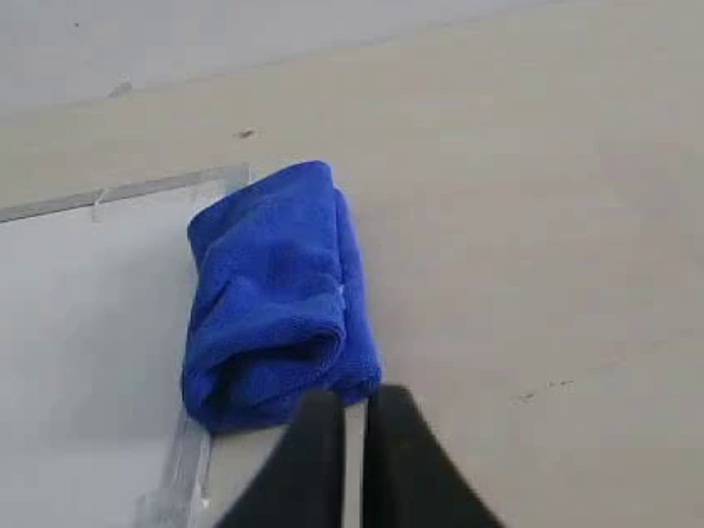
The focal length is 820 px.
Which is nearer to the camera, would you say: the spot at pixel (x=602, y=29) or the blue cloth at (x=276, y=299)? blue cloth at (x=276, y=299)
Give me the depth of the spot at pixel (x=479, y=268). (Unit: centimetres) 41.6
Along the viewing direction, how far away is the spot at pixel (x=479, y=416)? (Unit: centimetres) 34.1
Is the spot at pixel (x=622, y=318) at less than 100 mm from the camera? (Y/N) N.
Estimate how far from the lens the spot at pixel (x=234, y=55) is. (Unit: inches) 26.3
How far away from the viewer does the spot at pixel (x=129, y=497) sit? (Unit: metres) 0.348
